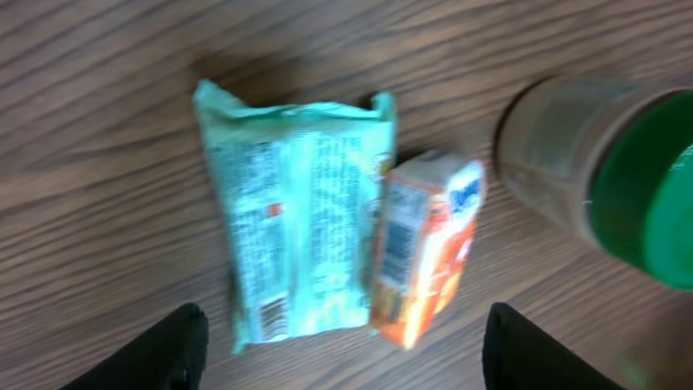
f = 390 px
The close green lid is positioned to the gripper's right.
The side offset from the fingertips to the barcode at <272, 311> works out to 3 cm to the left.
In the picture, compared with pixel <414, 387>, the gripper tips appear higher.
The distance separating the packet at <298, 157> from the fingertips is 7 cm.
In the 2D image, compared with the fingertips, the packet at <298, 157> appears higher.
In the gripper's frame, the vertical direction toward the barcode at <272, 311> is down.
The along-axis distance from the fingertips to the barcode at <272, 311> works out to 6 cm.
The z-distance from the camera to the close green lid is 12 cm.
